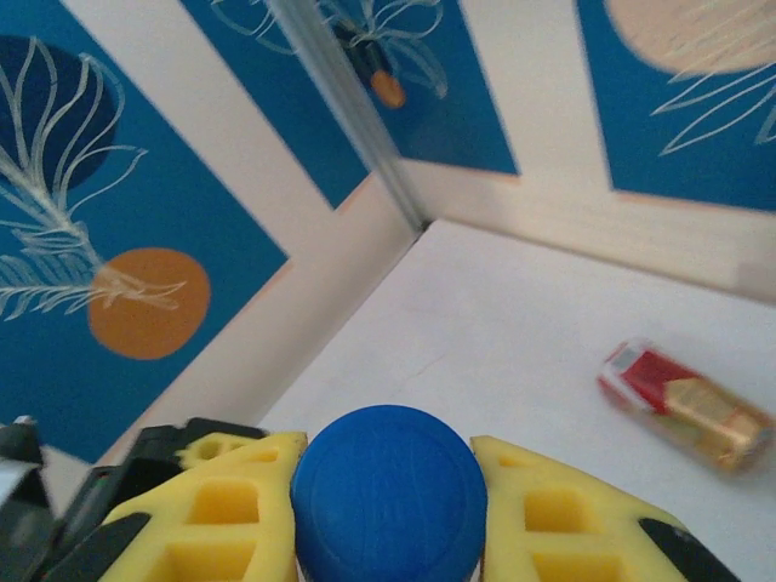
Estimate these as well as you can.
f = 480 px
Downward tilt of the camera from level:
40 deg
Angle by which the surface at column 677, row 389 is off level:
2 deg
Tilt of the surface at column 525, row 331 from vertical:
90 deg
